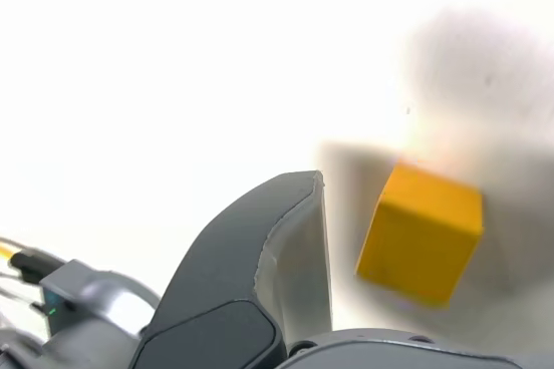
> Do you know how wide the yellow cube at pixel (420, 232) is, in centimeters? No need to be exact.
4 centimeters.
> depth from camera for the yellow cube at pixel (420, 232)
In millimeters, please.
149 millimeters.
